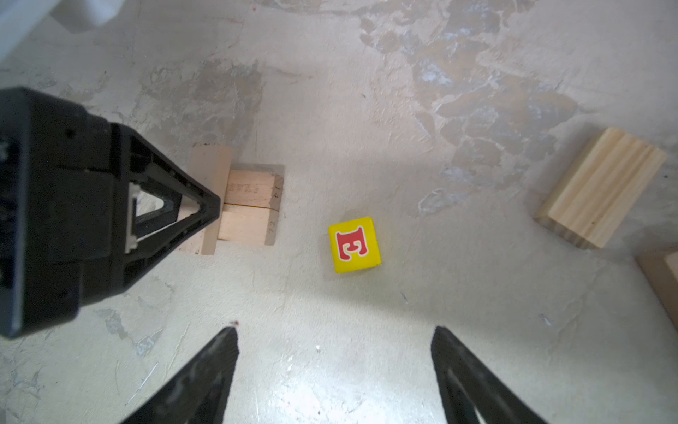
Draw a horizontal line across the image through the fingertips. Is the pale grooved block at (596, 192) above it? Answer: yes
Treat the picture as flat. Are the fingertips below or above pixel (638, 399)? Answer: above
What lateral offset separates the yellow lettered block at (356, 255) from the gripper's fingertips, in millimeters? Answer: 15 mm to the right
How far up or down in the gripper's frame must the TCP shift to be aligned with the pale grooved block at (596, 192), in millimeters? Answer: 36 mm up
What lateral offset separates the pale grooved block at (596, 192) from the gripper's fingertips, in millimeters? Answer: 144 mm to the right
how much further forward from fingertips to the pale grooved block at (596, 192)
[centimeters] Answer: 6 cm
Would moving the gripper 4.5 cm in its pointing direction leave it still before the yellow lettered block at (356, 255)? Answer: yes
